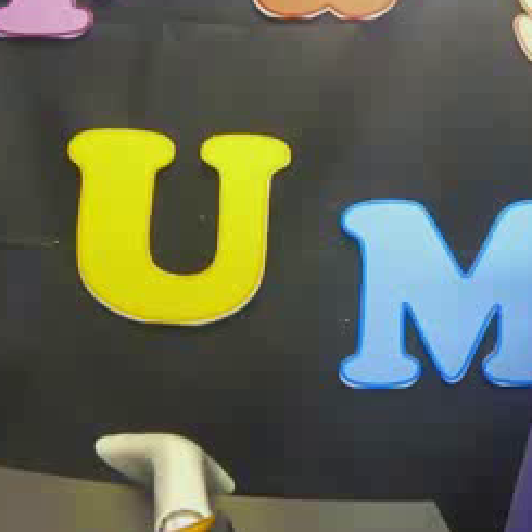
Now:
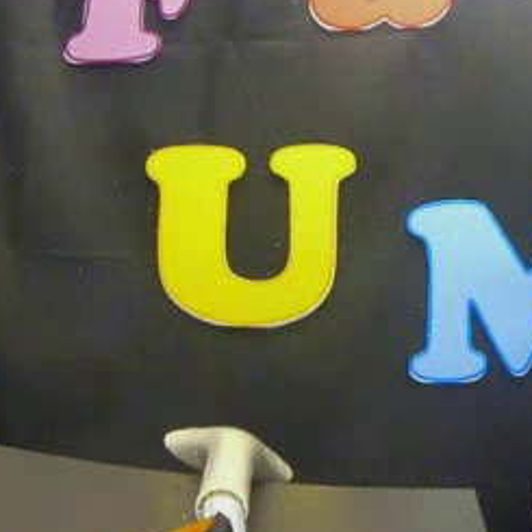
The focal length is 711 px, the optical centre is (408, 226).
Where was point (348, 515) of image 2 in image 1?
[301, 526]
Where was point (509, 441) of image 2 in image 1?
[443, 452]
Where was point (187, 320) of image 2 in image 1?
[107, 315]
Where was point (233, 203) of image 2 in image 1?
[160, 191]
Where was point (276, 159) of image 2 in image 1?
[208, 148]
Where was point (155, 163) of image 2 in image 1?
[79, 146]
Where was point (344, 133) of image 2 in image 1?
[279, 124]
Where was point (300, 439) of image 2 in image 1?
[229, 446]
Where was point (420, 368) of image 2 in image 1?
[351, 372]
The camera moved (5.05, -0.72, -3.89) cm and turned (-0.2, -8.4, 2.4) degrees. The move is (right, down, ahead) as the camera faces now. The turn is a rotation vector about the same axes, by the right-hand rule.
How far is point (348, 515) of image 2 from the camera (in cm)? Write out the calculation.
Match in image 1: (301, 526)
Lens distortion: too large to triangulate
Depth by eye ≈ 49.8 cm
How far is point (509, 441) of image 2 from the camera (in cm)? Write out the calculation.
Match in image 1: (443, 452)
Lens distortion: too large to triangulate
Depth by eye ≈ 100.2 cm
